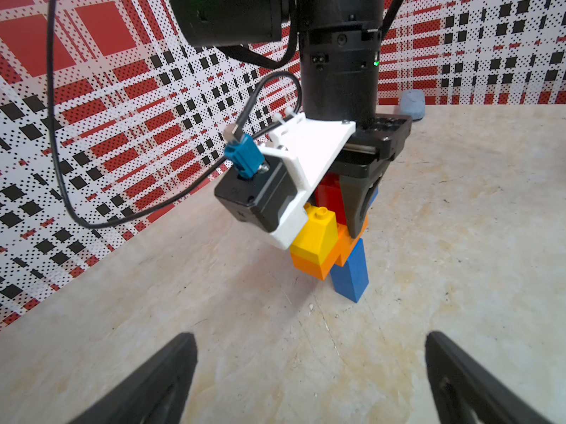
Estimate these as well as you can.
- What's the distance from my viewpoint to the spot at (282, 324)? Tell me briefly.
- The spot at (282, 324) lies at roughly 0.295 m from the camera.
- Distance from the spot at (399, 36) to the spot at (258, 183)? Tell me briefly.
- The straight-line distance between the spot at (258, 183) and the spot at (399, 36) is 0.778 m.
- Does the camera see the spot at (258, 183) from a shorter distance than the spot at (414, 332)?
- yep
